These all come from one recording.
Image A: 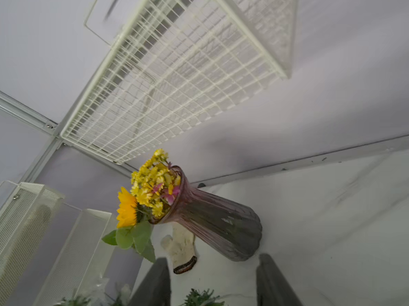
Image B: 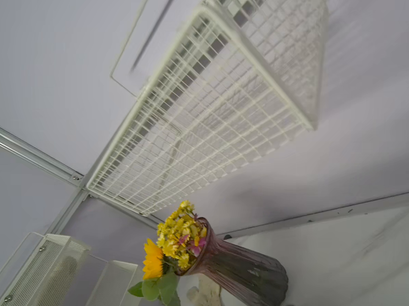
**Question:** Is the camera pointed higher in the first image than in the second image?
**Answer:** No.

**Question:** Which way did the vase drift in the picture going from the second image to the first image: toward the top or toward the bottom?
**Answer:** Toward the top.

